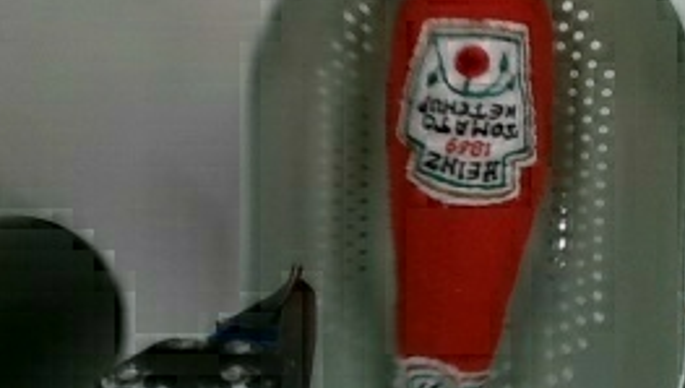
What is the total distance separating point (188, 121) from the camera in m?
0.366

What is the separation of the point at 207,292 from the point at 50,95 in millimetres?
113

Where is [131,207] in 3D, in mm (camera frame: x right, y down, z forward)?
(-95, 6, 362)

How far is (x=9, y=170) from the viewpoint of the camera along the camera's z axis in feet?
1.170

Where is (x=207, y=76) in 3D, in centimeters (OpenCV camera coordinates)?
(-6.2, -5.4, 36.7)

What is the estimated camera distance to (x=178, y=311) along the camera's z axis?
0.363 meters

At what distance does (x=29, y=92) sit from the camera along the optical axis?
359mm

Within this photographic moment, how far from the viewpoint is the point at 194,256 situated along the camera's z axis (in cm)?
36.5

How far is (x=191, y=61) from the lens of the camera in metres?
0.367

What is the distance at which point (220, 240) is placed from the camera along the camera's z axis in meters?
0.366

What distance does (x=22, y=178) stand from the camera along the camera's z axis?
35.7cm

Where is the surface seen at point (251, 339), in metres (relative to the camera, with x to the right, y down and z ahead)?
(-0.014, 0.023, 0.128)

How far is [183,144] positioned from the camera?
1.200 ft

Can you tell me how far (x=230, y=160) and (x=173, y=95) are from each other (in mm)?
40

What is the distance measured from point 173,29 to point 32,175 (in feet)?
0.296

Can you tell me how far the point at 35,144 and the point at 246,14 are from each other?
111 millimetres

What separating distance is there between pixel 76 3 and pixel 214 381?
29.2 cm
